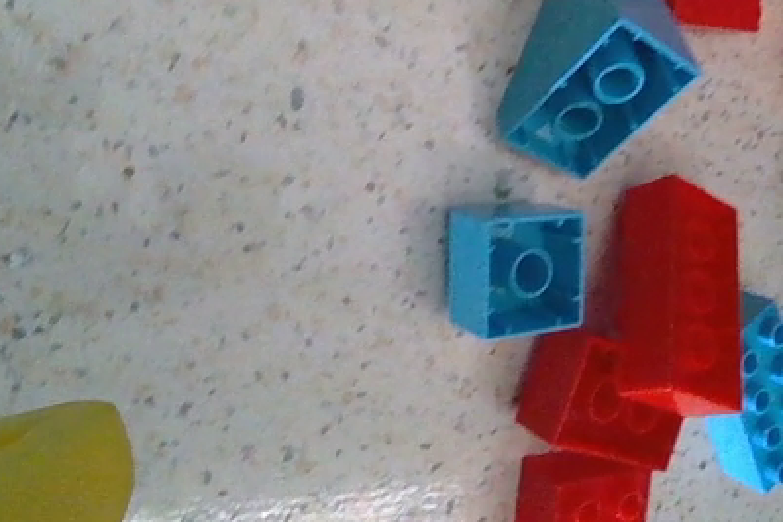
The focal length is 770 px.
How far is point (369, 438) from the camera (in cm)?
20.4
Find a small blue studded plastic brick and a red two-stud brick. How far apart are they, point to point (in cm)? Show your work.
Small blue studded plastic brick: at (517, 254), depth ≈ 19.8 cm
Red two-stud brick: at (678, 234), depth ≈ 21.9 cm
Offset in the image plane ≈ 4.7 cm
Depth offset = 21.9 - 19.8 = 2.1 cm
Straight-line distance = √(offset in the image plane² + depth offset²) = √(4.7² + 2.1²) = 5.1 cm
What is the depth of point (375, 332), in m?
0.202
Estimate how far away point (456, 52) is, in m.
0.207
